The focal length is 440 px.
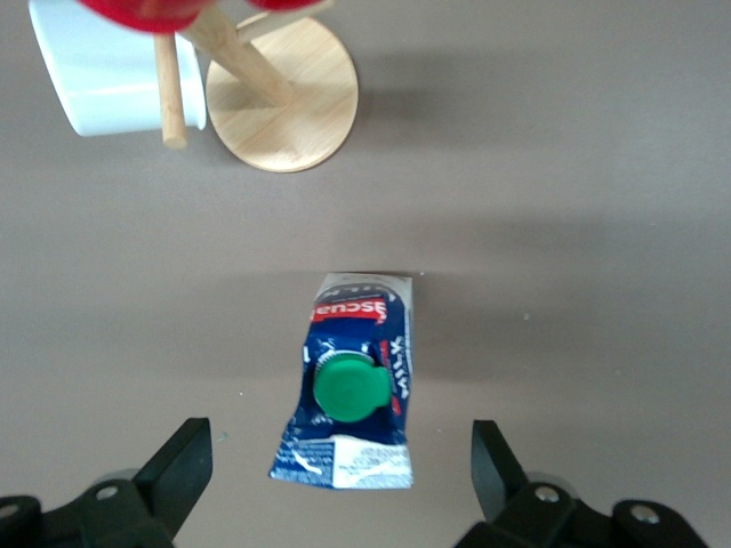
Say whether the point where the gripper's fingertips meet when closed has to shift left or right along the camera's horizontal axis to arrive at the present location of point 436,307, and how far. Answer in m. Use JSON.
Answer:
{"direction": "right", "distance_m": 0.071}

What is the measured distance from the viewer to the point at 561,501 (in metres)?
0.102

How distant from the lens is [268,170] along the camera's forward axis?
0.381 meters

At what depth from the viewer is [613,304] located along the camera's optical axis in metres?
0.389

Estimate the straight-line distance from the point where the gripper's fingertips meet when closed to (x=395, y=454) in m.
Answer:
0.055

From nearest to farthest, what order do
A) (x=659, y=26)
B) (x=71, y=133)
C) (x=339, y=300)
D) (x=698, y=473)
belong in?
(x=339, y=300)
(x=659, y=26)
(x=71, y=133)
(x=698, y=473)

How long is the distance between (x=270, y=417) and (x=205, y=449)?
294 mm

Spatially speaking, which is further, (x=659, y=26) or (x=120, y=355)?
(x=120, y=355)

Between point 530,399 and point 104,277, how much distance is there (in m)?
0.412

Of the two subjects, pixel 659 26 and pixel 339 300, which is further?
pixel 659 26

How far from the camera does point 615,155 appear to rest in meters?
0.365

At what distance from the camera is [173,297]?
1.341 ft

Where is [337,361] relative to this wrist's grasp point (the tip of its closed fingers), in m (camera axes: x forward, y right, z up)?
(0.042, -0.004, 0.024)

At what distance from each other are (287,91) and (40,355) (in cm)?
34.8

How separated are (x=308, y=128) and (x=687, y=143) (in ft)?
1.020

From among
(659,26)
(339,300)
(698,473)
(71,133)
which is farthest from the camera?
(698,473)

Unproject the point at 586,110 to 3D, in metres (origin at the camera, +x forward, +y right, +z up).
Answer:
(0.359, 0.178, 0.138)

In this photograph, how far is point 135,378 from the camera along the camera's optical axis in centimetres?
42.7

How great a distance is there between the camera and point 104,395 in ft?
1.417

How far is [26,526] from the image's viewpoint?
9.5 centimetres

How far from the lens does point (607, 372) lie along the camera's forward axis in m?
0.401

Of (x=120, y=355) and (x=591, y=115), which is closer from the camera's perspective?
(x=591, y=115)

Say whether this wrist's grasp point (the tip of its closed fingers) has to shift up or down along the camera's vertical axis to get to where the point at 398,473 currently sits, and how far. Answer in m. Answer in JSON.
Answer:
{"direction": "down", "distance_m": 0.030}

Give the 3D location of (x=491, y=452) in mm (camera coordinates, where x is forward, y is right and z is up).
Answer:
(128, 36, -50)

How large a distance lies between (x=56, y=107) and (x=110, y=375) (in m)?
0.247

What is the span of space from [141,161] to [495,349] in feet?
1.172

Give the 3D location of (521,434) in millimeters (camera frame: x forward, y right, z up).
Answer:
(417, 144, -147)
